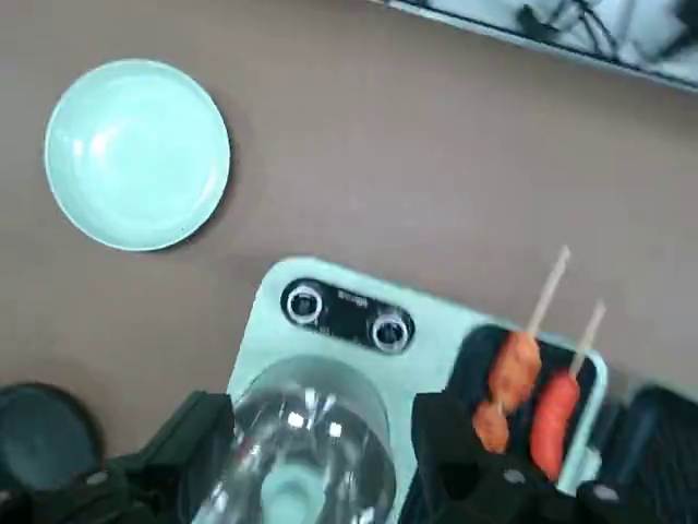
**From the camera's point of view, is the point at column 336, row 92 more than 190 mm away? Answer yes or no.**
yes

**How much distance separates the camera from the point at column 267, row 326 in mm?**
420 mm

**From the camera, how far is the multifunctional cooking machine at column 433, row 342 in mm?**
412 mm

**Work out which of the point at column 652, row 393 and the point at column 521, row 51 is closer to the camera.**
the point at column 652, row 393

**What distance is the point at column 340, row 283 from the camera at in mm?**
413 mm

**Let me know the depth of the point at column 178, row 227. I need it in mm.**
456 mm

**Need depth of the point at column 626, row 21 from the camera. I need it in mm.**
427 mm

